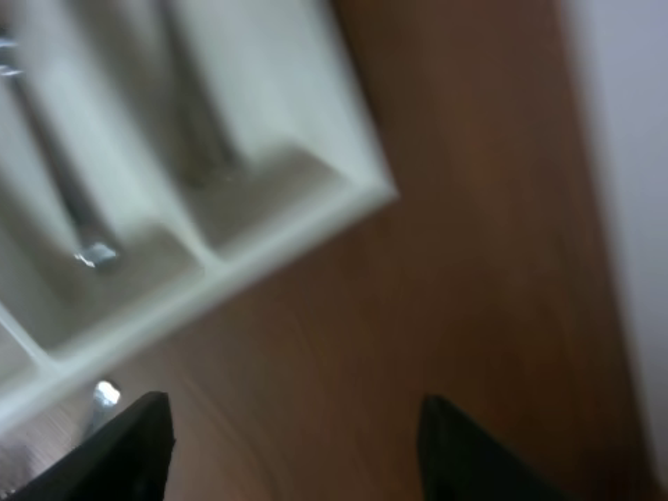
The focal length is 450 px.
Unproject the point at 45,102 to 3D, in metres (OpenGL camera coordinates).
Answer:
(-0.158, 0.081, -0.231)

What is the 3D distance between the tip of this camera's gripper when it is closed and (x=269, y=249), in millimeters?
174

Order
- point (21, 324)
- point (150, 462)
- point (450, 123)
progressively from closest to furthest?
point (150, 462), point (21, 324), point (450, 123)

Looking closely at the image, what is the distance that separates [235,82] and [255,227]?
91 millimetres

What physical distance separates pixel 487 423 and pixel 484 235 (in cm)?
20.3

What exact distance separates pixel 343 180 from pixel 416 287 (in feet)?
0.477

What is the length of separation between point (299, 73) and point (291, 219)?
0.083 m

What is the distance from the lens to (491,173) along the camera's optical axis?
38.9 cm

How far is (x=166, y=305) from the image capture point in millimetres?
244

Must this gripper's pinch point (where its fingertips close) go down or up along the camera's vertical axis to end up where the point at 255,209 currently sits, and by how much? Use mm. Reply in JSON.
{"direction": "up", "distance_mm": 60}

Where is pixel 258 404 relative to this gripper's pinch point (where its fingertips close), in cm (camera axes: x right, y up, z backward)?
(-4.9, -8.4, -25.0)

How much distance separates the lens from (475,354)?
1.437 feet

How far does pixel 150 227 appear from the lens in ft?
0.896

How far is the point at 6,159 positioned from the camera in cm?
23.0

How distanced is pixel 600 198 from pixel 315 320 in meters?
0.310

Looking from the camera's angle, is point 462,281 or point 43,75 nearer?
point 43,75

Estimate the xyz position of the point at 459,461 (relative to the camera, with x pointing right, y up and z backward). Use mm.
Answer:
(19, -33, -73)

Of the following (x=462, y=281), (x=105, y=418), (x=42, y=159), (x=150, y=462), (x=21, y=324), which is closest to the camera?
(x=150, y=462)

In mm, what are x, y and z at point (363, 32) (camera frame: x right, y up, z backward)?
(19, 147, -307)

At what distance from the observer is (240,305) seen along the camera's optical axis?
316 millimetres

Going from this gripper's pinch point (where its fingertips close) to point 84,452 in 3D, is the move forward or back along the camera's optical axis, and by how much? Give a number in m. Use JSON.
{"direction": "back", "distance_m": 0.031}

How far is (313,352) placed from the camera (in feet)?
1.166

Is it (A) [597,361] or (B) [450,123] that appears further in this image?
(A) [597,361]

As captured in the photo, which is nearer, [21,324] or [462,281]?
[21,324]

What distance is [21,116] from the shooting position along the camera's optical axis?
0.228 metres

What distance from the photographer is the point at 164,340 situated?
0.297 metres

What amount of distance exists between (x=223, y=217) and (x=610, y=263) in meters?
0.414
